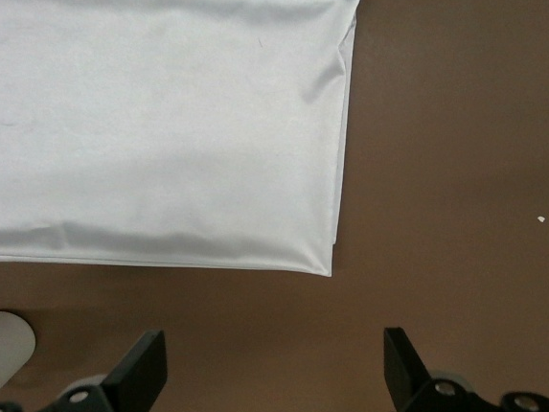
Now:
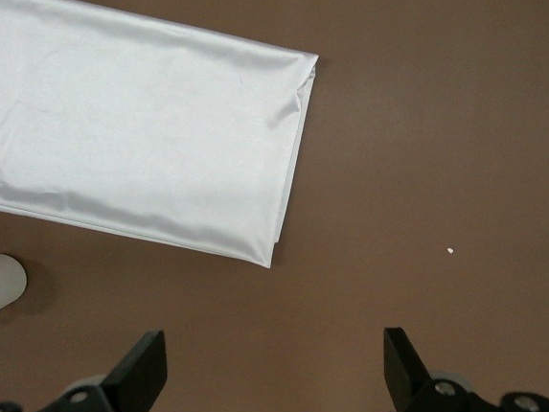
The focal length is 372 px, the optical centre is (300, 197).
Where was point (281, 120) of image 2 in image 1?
[321, 89]
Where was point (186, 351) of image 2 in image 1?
[243, 384]
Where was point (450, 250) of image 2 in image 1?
[541, 218]
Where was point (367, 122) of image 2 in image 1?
[429, 75]
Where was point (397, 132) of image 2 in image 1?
[467, 83]
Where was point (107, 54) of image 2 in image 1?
[76, 33]
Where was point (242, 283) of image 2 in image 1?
[298, 297]
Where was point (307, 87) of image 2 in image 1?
[348, 40]
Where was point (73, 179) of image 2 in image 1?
[65, 206]
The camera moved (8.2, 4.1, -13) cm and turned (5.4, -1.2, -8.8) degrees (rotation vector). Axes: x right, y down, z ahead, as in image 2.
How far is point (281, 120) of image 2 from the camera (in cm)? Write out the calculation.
Match in image 1: (321, 89)
Lens distortion: small
With the camera's turn undone = (321, 89) rotated by (-5.4, 1.2, 8.8) degrees = (342, 131)
Disparity in x = 342 - 281 = 61 px
Pixels from centre = 342 - 300 = 42 px
Depth = (focal length × move right - pixels from centre × move ahead) / disparity = (372 × 8.2 - 42 × (-13)) / 61 = (3050.4 - (-546)) / 61 = 3596.4 / 61 = 59.0 cm
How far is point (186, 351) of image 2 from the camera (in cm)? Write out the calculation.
Match in image 1: (243, 384)
Lens distortion: small
With the camera's turn undone = (243, 384) rotated by (-5.4, 1.2, 8.8) degrees = (216, 418)
Disparity in y = 418 - 351 = 67 px
Pixels from centre = 418 - 197 = 221 px
Depth = (focal length × move down - pixels from centre × move ahead) / disparity = (372 × 4.1 - 221 × (-13)) / 67 = (1525.2 - (-2873)) / 67 = 4398.2 / 67 = 65.6 cm
